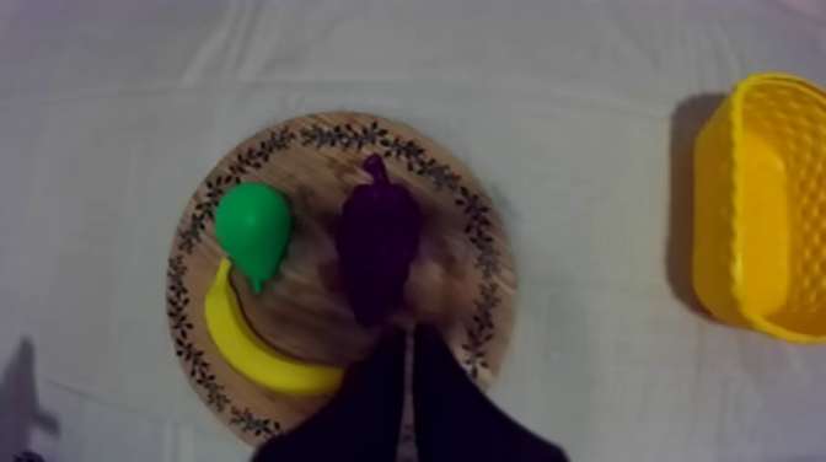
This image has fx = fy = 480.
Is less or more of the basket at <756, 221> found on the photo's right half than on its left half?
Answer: more
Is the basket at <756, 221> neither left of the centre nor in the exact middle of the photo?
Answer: yes
